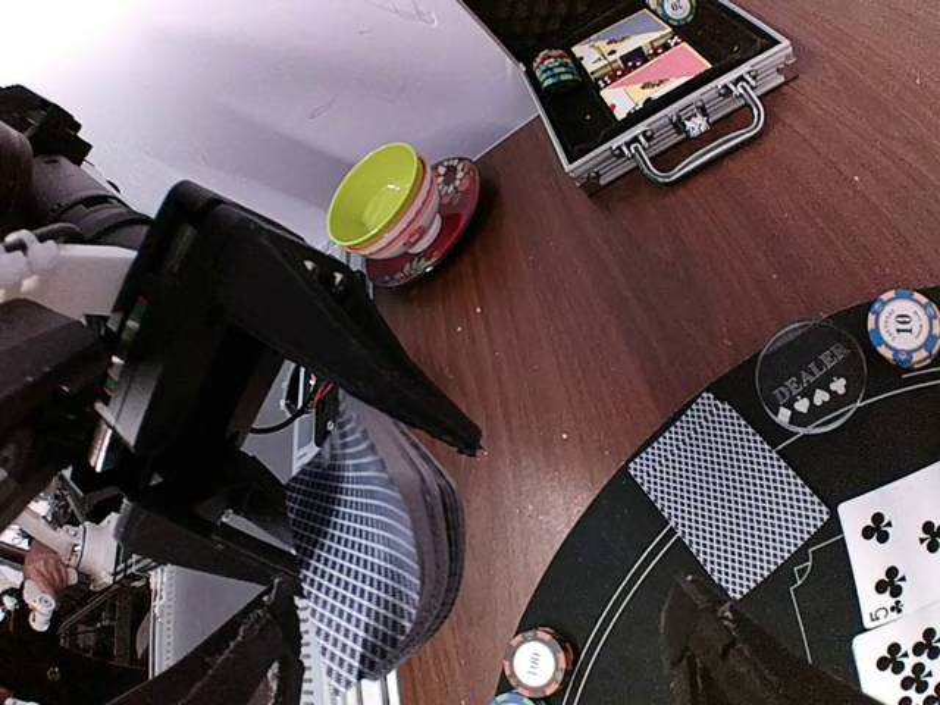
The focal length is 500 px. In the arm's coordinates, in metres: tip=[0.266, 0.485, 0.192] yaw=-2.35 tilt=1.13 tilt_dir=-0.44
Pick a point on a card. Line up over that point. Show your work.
Card: at (892, 522)
Where the gripper would land: (690, 617)
Offset right in the image ≈ 0.106 m
Offset up in the image ≈ 0.018 m
Image right, in the arm's axes = (cos(yaw), sin(yaw)) = (cos(-2.35), sin(-2.35)) = (-0.703, -0.711)
Image up, in the arm's axes = (-sin(yaw), cos(yaw)) = (0.711, -0.703)
Move = offset right × image right + offset up × image up = 0.106 × (-0.703, -0.711) + 0.018 × (0.711, -0.703) = (-0.062, -0.088) m
New position = tip + move = (0.266, 0.485) + (-0.062, -0.088) = (0.204, 0.397) m
Length of the move = √((-0.062)² + (-0.088)²) = 0.108 m
Already lined up (within 0.02 m)? 0.108 ≥ 0.02, so no
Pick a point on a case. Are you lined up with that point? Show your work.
Case: at (752, 59)
Where the gripper would land: (690, 617)
Offset right in the image ≈ 0.157 m
Offset up in the image ≈ 0.319 m
Image right, in the arm's axes = (cos(yaw), sin(yaw)) = (cos(-2.35), sin(-2.35)) = (-0.703, -0.711)
Image up, in the arm's axes = (-sin(yaw), cos(yaw)) = (0.711, -0.703)
Move = offset right × image right + offset up × image up = 0.157 × (-0.703, -0.711) + 0.319 × (0.711, -0.703) = (0.116, -0.336) m
New position = tip + move = (0.266, 0.485) + (0.116, -0.336) = (0.382, 0.149) m
Length of the move = √(0.116² + (-0.336)²) = 0.355 m
Lined up (within 0.02 m)? 0.355 ≥ 0.02, so no
